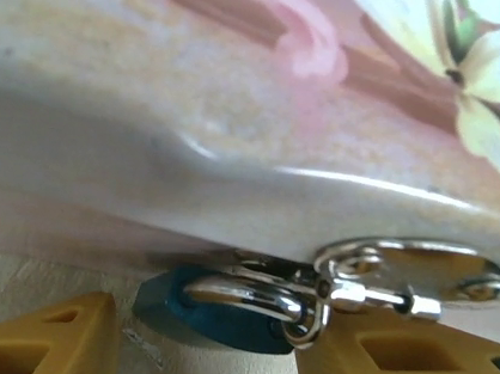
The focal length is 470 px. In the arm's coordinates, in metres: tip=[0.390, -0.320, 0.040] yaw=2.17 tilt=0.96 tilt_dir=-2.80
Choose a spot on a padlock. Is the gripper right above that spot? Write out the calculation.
Padlock: at (220, 318)
Spot straight below the gripper: (201, 308)
Gap right in the image ≈ -0.001 m
Gap up in the image ≈ -0.003 m
Image right, in the arm's axes = (cos(yaw), sin(yaw)) = (cos(2.17), sin(2.17)) = (-0.564, 0.826)
Image up, in the arm's axes = (-sin(yaw), cos(yaw)) = (-0.826, -0.564)
Move = gap right · image right + gap up · image up = -0.001 · (-0.564, 0.826) + (-0.003) · (-0.826, -0.564) = (0.003, 0.001) m
Target = tip + move = (0.390, -0.320) + (0.003, 0.001) = (0.393, -0.319) m
Length of the move = √(0.003² + 0.001²) = 0.003 m
Lined up (within 0.02 m)? 0.003 < 0.02, so yes
